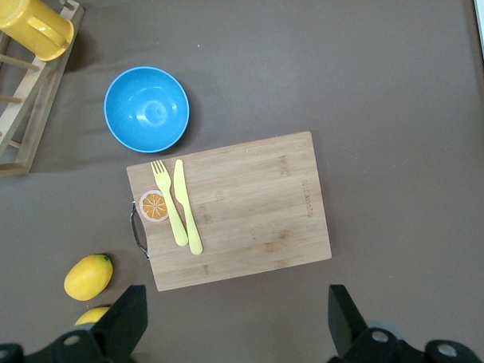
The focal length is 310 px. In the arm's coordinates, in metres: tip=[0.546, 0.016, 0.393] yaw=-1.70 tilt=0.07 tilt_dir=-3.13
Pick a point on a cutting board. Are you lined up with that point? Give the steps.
Cutting board: pixel (253, 191)
Where the gripper would land: (249, 175)
Error right in the image ≈ 0.007 m
Error up in the image ≈ -0.028 m
Image right, in the arm's axes = (cos(yaw), sin(yaw)) = (cos(-1.70), sin(-1.70)) = (-0.129, -0.992)
Image up, in the arm's axes = (-sin(yaw), cos(yaw)) = (0.992, -0.129)
Move = error right × image right + error up × image up = 0.007 × (-0.129, -0.992) + (-0.028) × (0.992, -0.129) = (-0.029, -0.003) m
Goal = tip + move = (0.546, 0.016) + (-0.029, -0.003) = (0.517, 0.013) m
Length of the move = √((-0.029)² + (-0.003)²) = 0.029 m
Lined up (within 0.02 m)? 0.029 ≥ 0.02, so no
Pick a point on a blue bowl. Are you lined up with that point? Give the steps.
Blue bowl: pixel (146, 101)
Where the gripper would land: (249, 175)
Error right in the image ≈ -0.173 m
Error up in the image ≈ 0.132 m
Image right, in the arm's axes = (cos(yaw), sin(yaw)) = (cos(-1.70), sin(-1.70)) = (-0.129, -0.992)
Image up, in the arm's axes = (-sin(yaw), cos(yaw)) = (0.992, -0.129)
Move = error right × image right + error up × image up = -0.173 × (-0.129, -0.992) + 0.132 × (0.992, -0.129) = (0.153, 0.155) m
Goal = tip + move = (0.546, 0.016) + (0.153, 0.155) = (0.699, 0.171) m
Length of the move = √(0.153² + 0.155²) = 0.218 m
Lined up (within 0.02 m)? 0.218 ≥ 0.02, so no
